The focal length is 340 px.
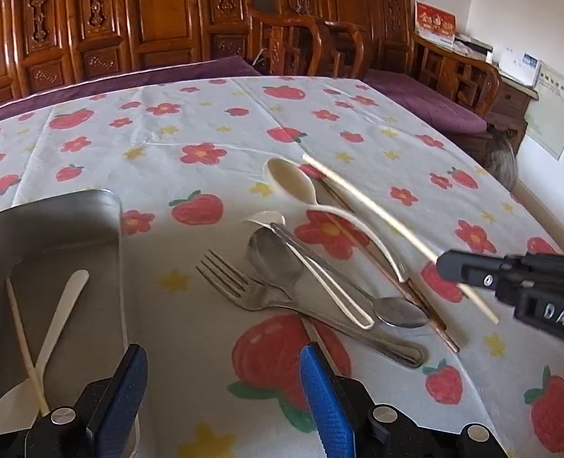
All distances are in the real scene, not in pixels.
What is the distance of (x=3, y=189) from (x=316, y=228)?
369 mm

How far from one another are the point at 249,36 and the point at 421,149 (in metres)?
0.964

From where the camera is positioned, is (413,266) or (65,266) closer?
(65,266)

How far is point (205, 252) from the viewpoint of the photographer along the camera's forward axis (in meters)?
0.266

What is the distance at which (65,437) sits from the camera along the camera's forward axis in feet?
0.182

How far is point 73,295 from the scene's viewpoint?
0.204 metres

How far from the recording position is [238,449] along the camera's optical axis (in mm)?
157

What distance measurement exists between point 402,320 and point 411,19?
1.683 m

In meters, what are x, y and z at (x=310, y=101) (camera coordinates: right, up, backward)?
(0.056, 0.227, -0.571)

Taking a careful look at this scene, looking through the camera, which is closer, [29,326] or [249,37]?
[29,326]

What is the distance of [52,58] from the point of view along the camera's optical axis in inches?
35.30

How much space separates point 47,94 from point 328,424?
1.251m

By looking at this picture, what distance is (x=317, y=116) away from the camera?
0.519 meters

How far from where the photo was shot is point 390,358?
216mm

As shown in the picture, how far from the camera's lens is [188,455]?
0.148m

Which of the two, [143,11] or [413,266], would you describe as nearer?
[413,266]

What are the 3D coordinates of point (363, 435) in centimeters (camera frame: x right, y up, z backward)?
(2.2, -4.8, -6.7)

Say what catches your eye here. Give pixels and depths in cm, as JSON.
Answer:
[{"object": "grey tray", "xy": [46, 245], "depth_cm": 23.4}]
